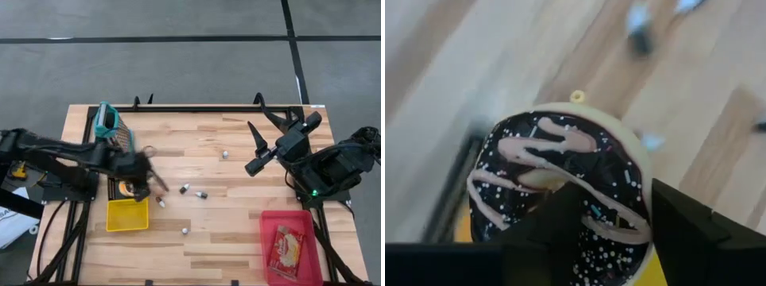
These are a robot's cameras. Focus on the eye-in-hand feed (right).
What lateral offset separates the doughnut at pixel column 550, row 171 from the gripper's fingertips?
Answer:
About 26 mm to the left.
